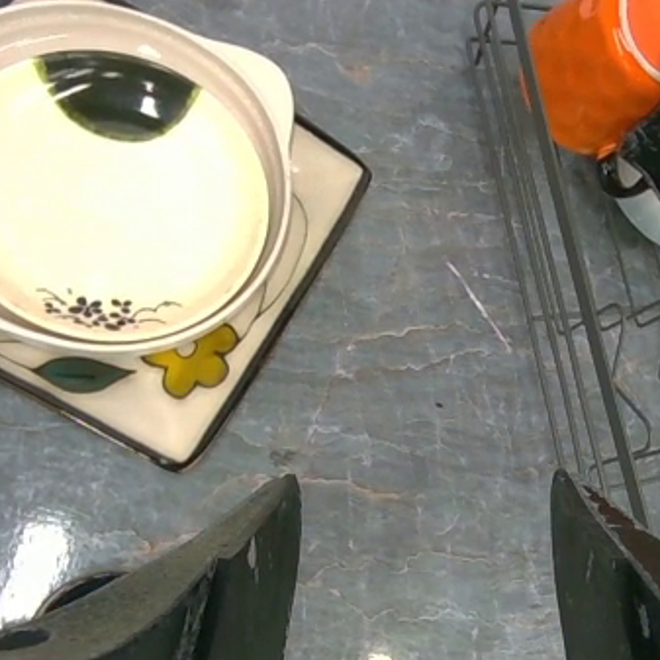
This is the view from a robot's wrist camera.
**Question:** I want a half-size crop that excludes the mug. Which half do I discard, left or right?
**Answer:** right

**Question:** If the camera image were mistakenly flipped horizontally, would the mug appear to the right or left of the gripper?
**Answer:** left

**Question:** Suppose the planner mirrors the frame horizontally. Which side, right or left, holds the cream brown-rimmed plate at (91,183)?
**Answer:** right

